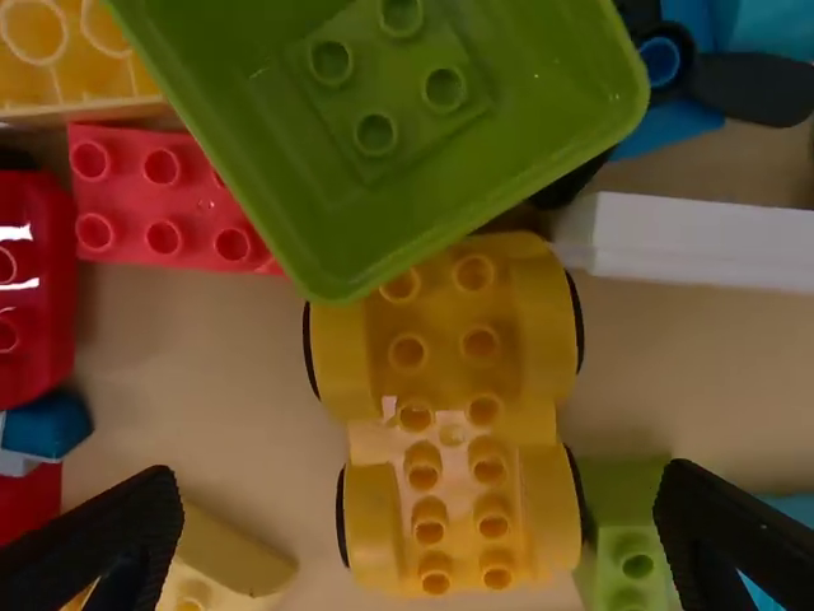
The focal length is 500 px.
[request] In the camera's view, shifting the gripper which way, right or left, would widen the sideways gap to the studded red block at (154, 203)?
[reply] right
[request] Does nudging the studded red block at (154, 203) toward the right edge of the picture mean closing in on the green block at (372, 127) sideways?
[reply] yes
